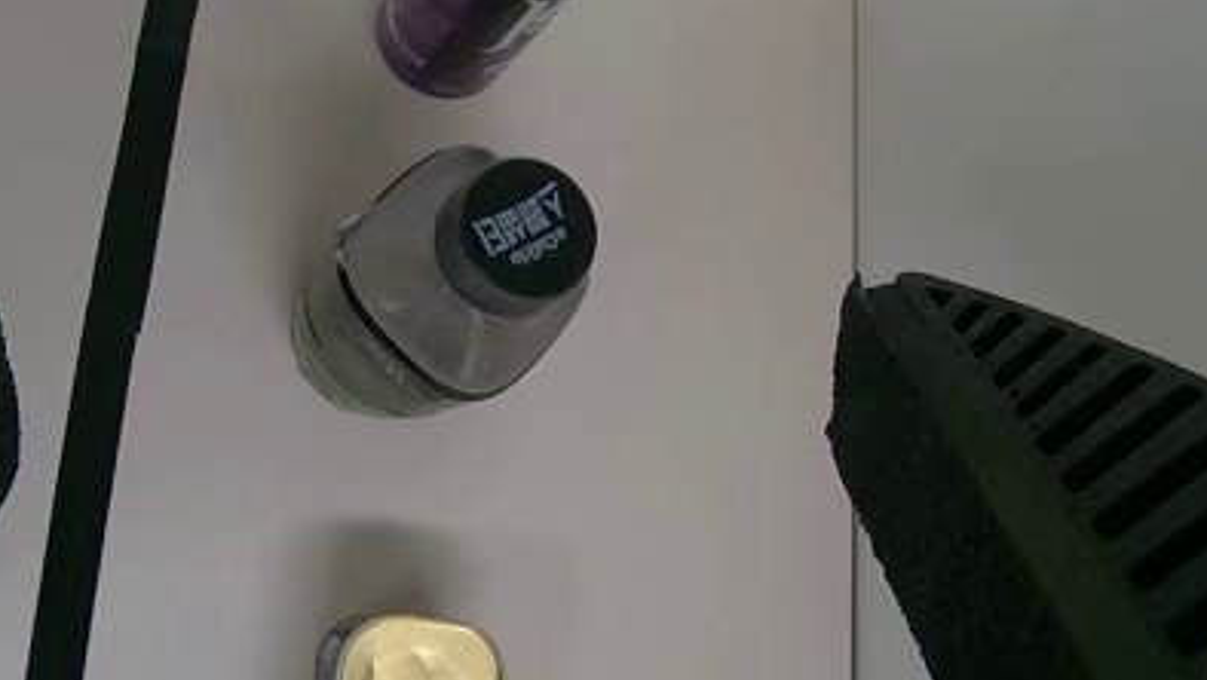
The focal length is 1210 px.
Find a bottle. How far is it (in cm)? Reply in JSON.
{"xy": [457, 277], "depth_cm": 31.0}
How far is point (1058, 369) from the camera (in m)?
0.090
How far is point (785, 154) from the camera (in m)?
0.547
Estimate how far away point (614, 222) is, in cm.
50.8
